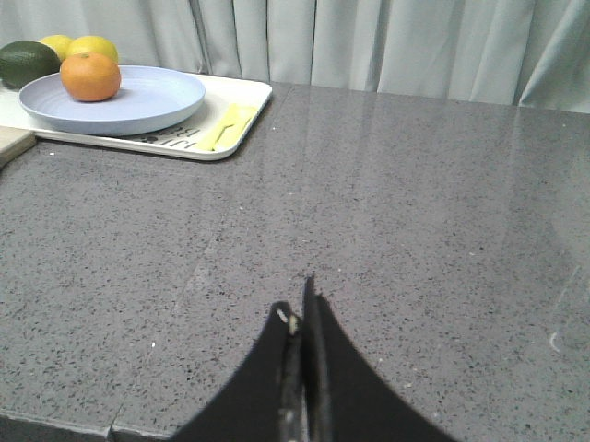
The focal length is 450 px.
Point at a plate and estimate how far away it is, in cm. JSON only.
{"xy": [154, 98], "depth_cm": 66.9}
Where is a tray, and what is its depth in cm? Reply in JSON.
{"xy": [209, 135], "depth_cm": 55.8}
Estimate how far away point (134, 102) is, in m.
0.651
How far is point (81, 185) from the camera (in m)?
0.451
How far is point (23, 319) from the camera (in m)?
0.308
